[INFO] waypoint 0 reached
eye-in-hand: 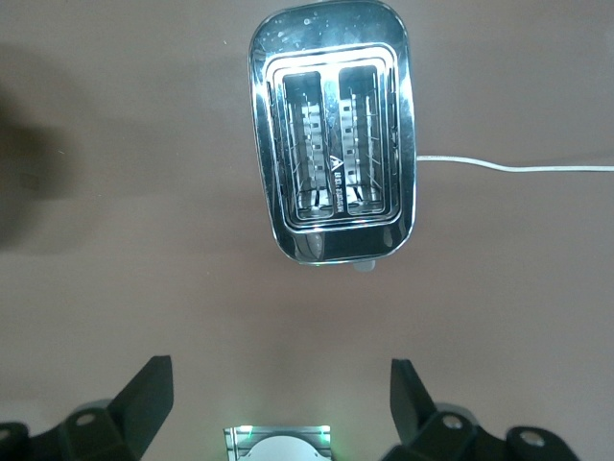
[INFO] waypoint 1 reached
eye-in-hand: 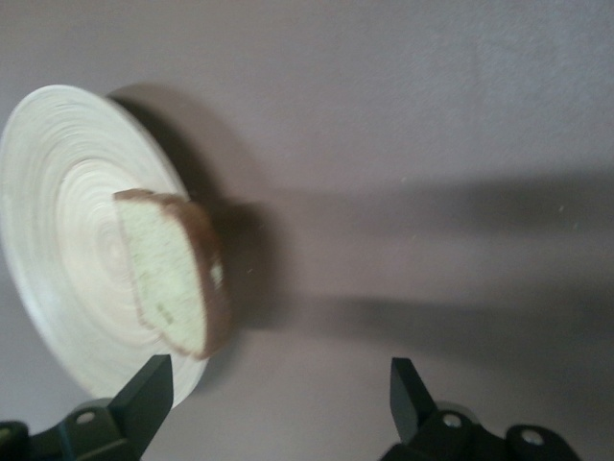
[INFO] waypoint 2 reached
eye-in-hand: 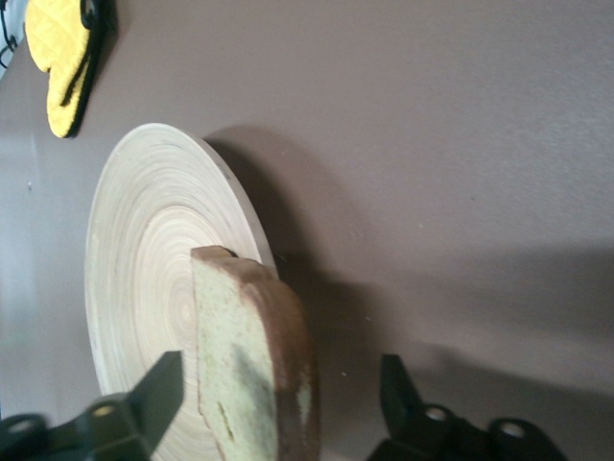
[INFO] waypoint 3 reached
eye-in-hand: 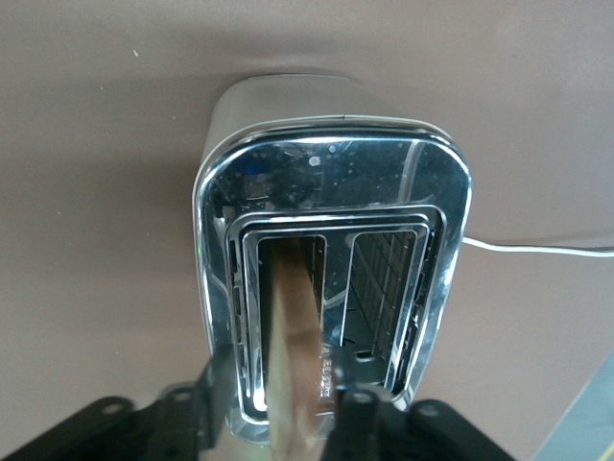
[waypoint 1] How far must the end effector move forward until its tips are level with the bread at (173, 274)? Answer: 3.1 inches
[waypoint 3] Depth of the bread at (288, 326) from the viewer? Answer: 5.9 inches
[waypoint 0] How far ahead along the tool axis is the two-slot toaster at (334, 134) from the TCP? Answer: 8.9 inches
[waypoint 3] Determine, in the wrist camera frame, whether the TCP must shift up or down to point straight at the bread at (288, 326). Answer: up
